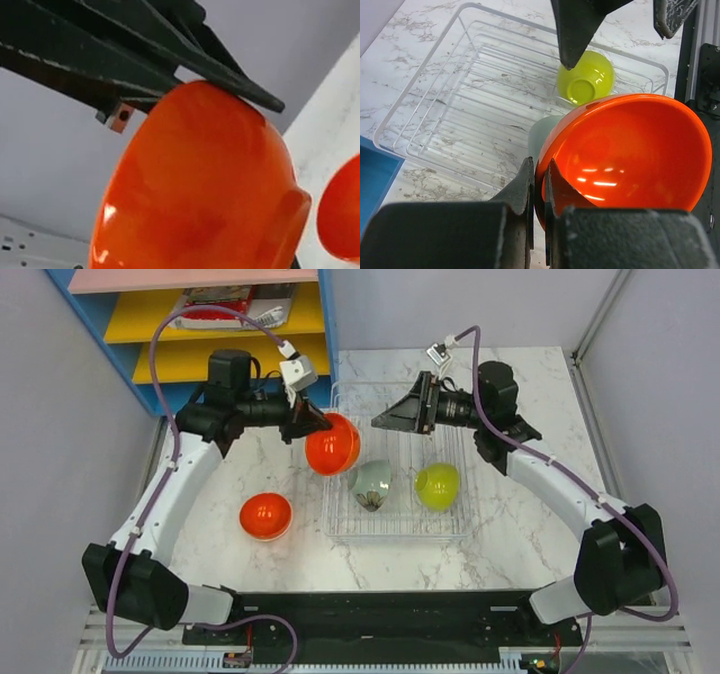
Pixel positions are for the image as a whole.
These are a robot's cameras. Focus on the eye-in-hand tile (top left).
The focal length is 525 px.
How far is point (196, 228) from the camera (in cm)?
18.5
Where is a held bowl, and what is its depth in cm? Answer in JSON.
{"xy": [197, 208], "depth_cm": 18.4}
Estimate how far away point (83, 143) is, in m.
0.809
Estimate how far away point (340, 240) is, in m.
0.489
